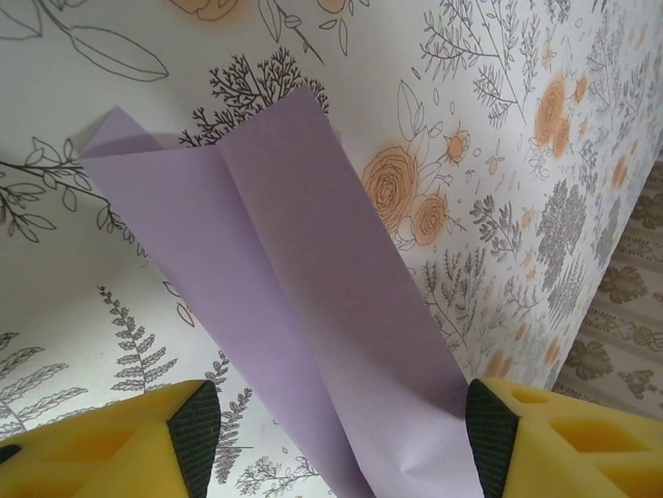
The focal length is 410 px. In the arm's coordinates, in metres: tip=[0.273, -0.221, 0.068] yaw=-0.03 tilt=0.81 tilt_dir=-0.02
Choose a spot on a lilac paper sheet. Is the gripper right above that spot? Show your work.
Lilac paper sheet: pixel (318, 315)
Spot straight below the gripper: (231, 318)
Gap right in the picture: about 0.011 m
Gap up in the picture: about 0.008 m
Picture right, in the arm's axes = (cos(yaw), sin(yaw)) = (cos(-0.03), sin(-0.03)) = (1.000, -0.030)
Picture up, in the arm's axes = (-sin(yaw), cos(yaw)) = (0.030, 1.000)
Move = gap right * picture right + gap up * picture up = 0.011 * (1.000, -0.030) + 0.008 * (0.030, 1.000) = (0.011, 0.008) m
Target = tip + move = (0.273, -0.221) + (0.011, 0.008) = (0.284, -0.213) m
Distance to move = sqrt(0.011^2 + 0.008^2) = 0.014 m
Lined up (within 0.02 m)? 0.014 < 0.02, so yes
